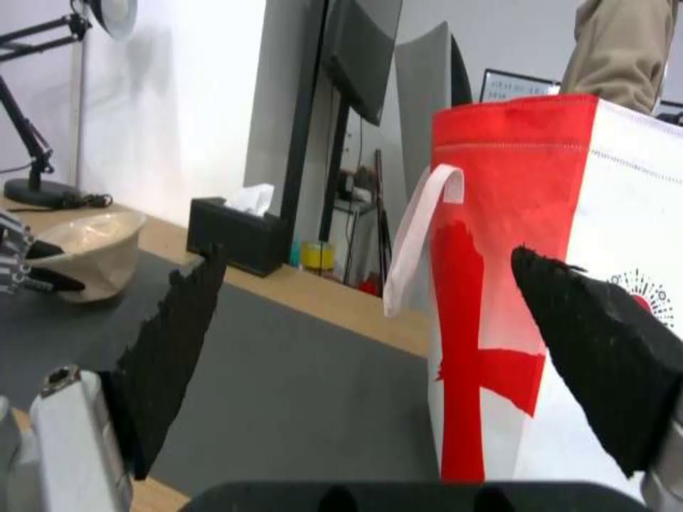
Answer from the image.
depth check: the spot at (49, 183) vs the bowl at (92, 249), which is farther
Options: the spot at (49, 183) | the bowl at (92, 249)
the spot at (49, 183)
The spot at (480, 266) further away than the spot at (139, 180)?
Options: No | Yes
No
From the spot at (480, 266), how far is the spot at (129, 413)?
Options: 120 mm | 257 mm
257 mm
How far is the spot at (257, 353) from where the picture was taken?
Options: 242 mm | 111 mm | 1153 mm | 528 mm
528 mm
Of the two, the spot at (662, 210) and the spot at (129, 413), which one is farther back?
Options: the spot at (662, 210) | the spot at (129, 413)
the spot at (662, 210)
